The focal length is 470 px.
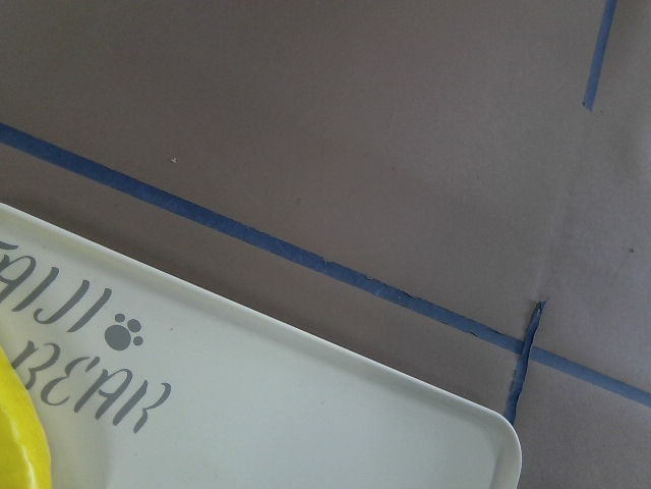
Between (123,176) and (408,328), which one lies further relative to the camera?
(408,328)

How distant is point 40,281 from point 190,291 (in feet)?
0.251

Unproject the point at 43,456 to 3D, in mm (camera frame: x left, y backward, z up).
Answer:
(137, -229, -102)

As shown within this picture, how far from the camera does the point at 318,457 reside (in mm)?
285

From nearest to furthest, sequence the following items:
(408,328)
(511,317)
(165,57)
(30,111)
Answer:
(30,111), (165,57), (408,328), (511,317)

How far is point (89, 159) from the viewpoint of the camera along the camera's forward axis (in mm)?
264

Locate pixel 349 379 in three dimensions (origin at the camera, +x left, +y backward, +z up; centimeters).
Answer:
(-1.5, -29.6, -8.3)

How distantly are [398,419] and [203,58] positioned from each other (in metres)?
0.257

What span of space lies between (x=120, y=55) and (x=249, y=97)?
0.253 feet

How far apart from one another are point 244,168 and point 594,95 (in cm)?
30.1

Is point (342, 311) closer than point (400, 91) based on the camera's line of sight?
Yes

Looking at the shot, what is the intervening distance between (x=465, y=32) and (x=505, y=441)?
0.972 ft

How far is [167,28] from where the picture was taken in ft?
0.935

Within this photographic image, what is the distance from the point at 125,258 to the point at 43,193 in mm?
56

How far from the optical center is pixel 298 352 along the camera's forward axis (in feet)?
0.943

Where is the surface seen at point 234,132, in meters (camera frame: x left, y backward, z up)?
(0.056, -0.291, 0.070)

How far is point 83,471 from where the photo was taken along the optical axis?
0.245 meters

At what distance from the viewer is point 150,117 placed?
276 mm

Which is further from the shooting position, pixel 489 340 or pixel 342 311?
pixel 489 340

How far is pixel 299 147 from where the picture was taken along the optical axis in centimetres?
30.4

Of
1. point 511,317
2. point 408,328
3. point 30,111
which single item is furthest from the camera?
point 511,317

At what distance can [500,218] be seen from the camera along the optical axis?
348 mm

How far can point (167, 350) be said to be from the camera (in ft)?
0.867
